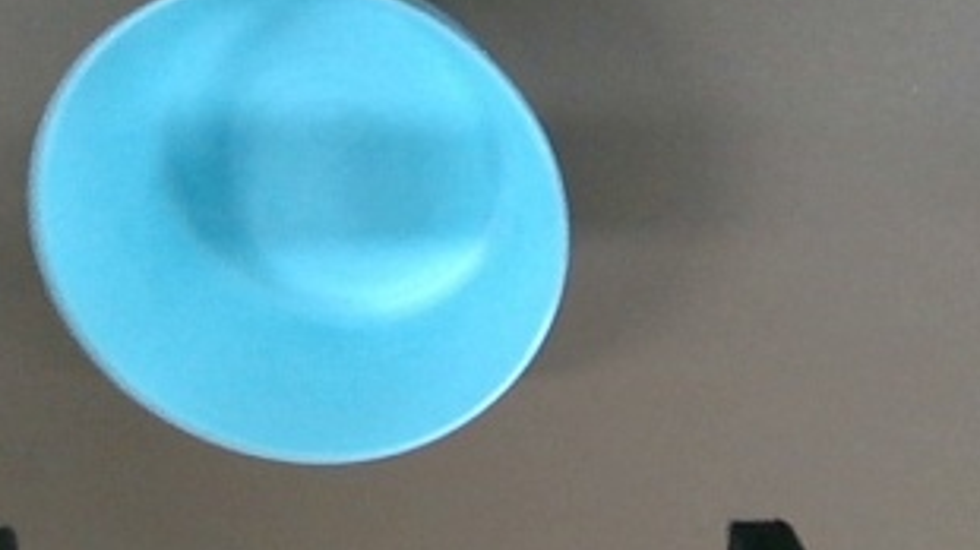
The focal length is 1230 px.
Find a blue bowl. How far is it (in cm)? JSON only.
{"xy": [298, 263], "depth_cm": 31.5}
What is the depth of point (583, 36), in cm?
29.0
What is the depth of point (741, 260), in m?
0.305
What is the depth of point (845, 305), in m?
0.307
